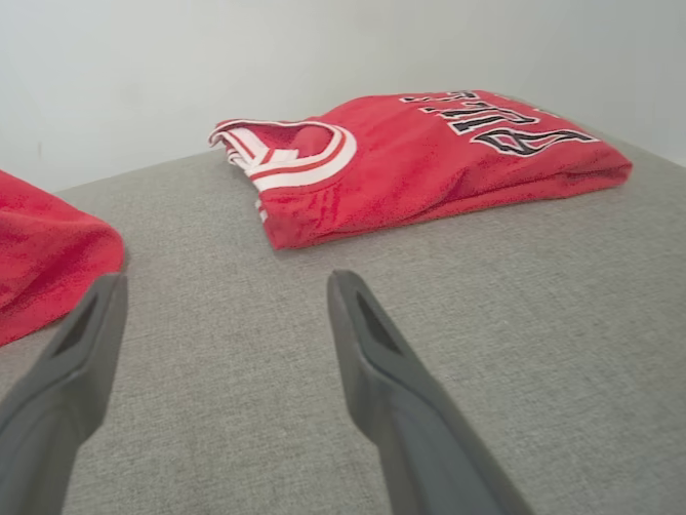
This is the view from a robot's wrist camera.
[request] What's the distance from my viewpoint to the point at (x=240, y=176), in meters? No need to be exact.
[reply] 0.38 meters.
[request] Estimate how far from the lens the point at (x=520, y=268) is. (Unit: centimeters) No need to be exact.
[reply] 27 centimeters.
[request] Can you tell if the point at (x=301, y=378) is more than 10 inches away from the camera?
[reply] No.
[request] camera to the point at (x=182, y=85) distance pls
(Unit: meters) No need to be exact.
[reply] 0.56 meters.
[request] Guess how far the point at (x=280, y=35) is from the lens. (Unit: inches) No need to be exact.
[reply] 23 inches.
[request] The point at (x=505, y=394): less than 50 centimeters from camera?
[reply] Yes.
